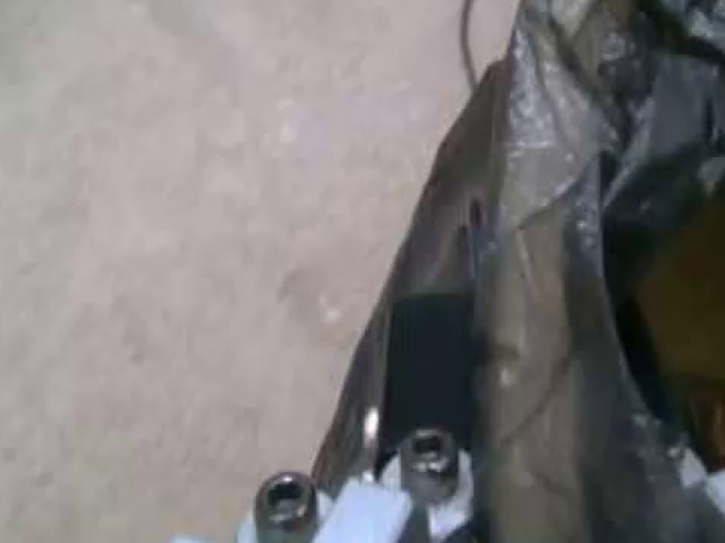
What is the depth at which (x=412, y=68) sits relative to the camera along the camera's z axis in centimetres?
88.7

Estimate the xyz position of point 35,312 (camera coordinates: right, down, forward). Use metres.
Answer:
(-0.331, 0.030, 0.794)

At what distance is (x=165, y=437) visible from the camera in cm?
68.1

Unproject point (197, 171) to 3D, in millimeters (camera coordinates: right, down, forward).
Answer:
(-185, -86, 864)

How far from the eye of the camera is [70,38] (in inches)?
41.80

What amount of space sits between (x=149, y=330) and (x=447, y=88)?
14.97 inches

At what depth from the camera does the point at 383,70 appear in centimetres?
89.4

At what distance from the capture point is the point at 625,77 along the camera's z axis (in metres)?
0.14

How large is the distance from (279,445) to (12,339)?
31.4 centimetres

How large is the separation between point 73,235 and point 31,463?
219 mm

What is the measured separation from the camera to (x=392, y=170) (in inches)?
31.54

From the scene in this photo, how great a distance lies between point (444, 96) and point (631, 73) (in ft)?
2.37

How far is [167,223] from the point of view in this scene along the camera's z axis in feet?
2.72

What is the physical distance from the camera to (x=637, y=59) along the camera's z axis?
0.14 metres

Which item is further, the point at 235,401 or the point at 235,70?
the point at 235,70

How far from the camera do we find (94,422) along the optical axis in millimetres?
705

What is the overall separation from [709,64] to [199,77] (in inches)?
34.59

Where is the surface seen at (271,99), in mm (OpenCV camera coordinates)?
(-107, -157, 906)

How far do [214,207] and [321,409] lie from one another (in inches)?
9.84

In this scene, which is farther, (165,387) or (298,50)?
(298,50)
